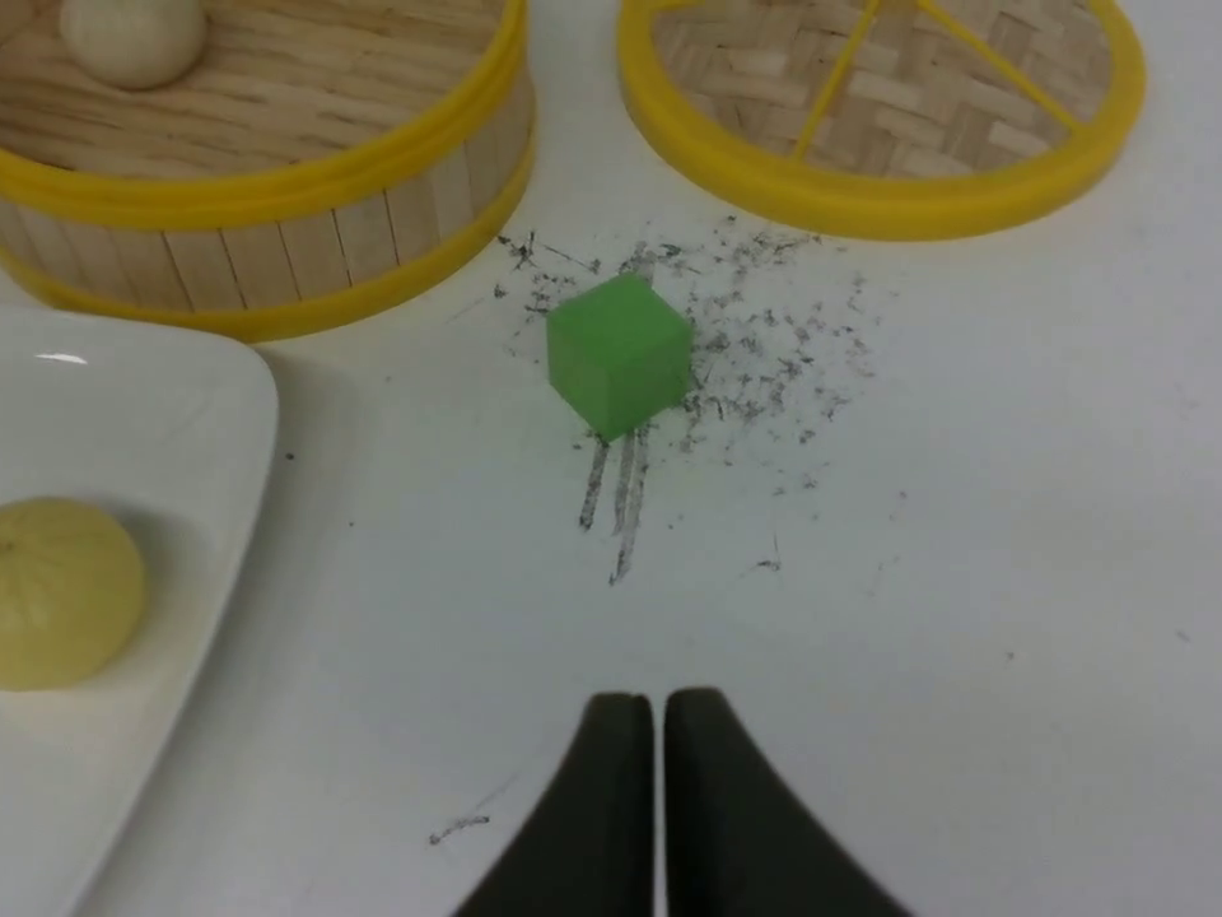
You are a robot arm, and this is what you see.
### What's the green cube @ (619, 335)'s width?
2.0 inches.

